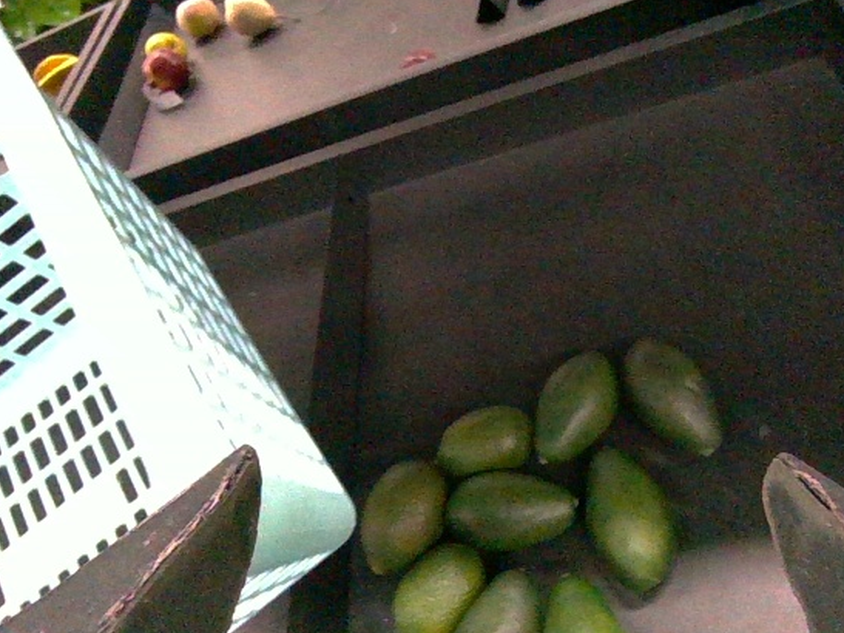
The avocados sits 37 cm from the gripper's fingertips.
